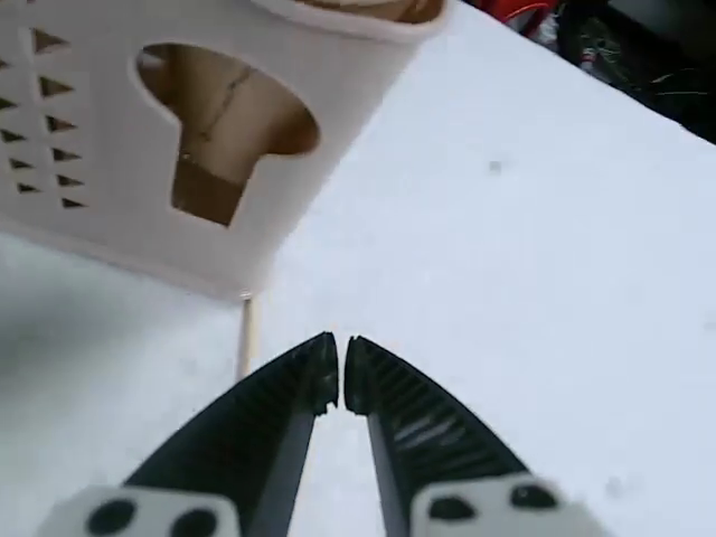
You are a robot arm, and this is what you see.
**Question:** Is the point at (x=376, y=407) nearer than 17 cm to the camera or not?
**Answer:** Yes

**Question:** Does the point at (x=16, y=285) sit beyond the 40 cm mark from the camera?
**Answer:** No

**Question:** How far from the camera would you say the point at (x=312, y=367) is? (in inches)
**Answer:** 4.8

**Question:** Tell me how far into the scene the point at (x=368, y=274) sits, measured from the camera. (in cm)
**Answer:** 28.1

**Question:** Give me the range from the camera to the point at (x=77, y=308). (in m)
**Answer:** 0.210

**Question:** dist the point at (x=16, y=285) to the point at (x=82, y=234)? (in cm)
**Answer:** 3.2

